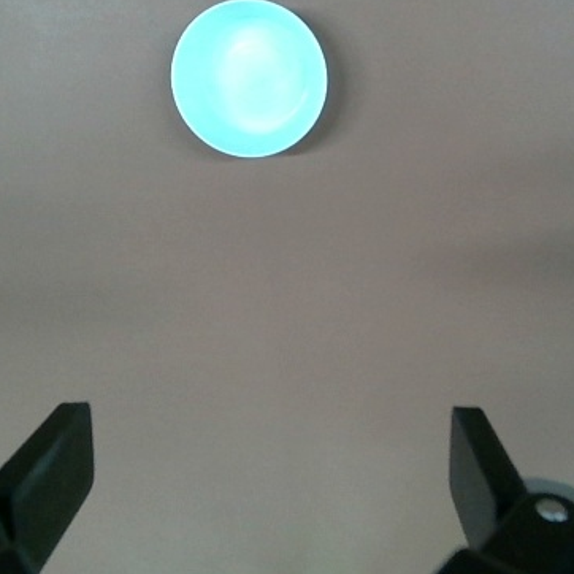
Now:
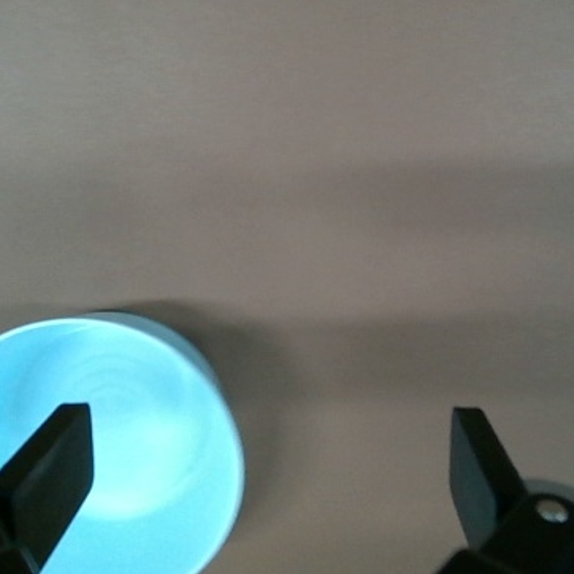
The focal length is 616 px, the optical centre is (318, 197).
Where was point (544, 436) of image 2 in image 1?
[493, 72]
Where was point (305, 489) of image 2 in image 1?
[361, 112]
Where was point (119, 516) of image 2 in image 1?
[263, 129]
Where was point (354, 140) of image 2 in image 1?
out of view
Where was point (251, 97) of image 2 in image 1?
out of view
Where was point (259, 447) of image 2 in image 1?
[335, 89]
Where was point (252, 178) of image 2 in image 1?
out of view
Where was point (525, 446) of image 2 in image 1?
[483, 79]
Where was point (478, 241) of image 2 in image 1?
out of view
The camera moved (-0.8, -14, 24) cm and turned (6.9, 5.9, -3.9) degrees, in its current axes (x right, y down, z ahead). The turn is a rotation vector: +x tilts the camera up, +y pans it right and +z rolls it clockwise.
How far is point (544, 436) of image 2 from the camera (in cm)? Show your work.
Same point in image 1: (493, 72)
Lens distortion: small
Without the rotation = (493, 72) rotated by (-6.9, -5.9, 3.9) degrees = (429, 159)
Disparity in y = 159 − 436 = -277 px
Pixels from centre = 159 − 197 = -38 px
Depth = (focal length × move down − pixels from centre × move ahead) / disparity = (616 × (-14) − (-38) × 24) / (-277) = (-8624 − (-912)) / (-277) = -7712 / (-277) = 27.8 cm
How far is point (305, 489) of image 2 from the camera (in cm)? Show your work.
Same point in image 1: (361, 112)
Lens distortion: small
Without the rotation = (361, 112) rotated by (-6.9, -5.9, 3.9) degrees = (300, 188)
Disparity in y = 188 − 489 = -301 px
Pixels from centre = 188 − 197 = -9 px
Depth = (focal length × move down − pixels from centre × move ahead) / disparity = (616 × (-14) − (-9) × 24) / (-301) = (-8624 − (-216)) / (-301) = -8408 / (-301) = 27.9 cm
